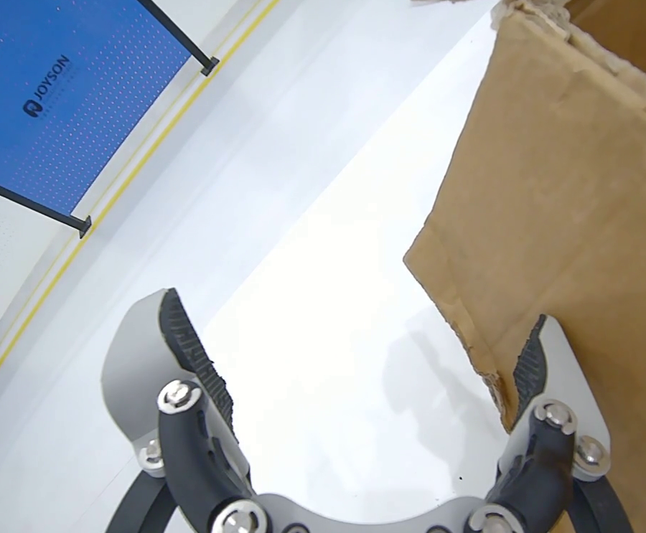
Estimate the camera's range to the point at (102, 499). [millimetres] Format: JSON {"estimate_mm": 1445}
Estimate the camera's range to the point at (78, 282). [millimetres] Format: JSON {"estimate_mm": 2295}
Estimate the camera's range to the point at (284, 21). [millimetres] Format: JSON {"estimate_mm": 2134}
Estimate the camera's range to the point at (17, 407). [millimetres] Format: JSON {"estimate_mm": 2182}
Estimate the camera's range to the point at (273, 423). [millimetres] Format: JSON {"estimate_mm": 283}
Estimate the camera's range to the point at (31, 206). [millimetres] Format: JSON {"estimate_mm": 2377}
